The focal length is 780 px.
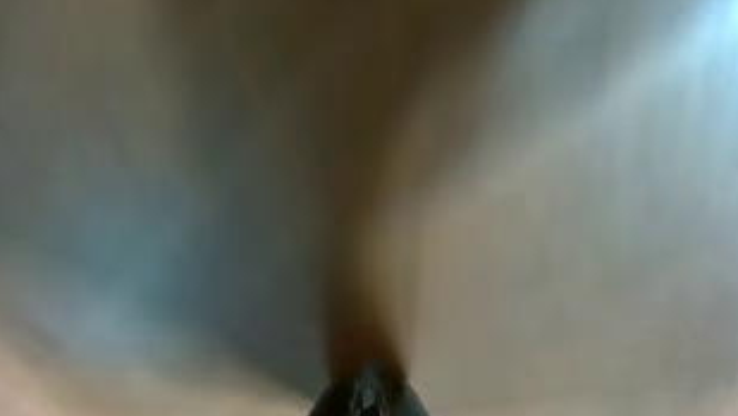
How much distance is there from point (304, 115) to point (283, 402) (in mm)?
51

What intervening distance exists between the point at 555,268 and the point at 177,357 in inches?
1.74

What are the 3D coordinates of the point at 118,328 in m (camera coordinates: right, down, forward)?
(-0.027, 0.013, 0.086)

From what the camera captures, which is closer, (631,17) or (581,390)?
(631,17)

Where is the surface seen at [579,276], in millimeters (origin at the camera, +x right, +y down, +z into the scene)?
(20, 6, 76)

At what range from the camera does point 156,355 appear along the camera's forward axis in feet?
0.297

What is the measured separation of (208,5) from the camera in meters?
0.051

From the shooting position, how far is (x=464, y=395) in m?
0.096

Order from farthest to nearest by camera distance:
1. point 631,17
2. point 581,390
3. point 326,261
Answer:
point 581,390
point 326,261
point 631,17

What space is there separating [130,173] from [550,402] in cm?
6.0

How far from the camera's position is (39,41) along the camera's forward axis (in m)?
0.054

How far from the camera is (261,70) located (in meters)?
0.056

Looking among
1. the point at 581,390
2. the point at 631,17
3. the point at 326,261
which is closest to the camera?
the point at 631,17

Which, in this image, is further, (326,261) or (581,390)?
(581,390)

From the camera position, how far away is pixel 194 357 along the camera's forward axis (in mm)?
91

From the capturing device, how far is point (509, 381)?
9.3 centimetres

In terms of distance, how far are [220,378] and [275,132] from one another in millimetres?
43

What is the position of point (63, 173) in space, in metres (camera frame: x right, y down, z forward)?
(-0.026, -0.003, 0.065)

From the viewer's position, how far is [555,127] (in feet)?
0.196

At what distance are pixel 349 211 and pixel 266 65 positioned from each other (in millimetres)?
18

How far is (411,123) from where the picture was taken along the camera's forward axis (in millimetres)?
60
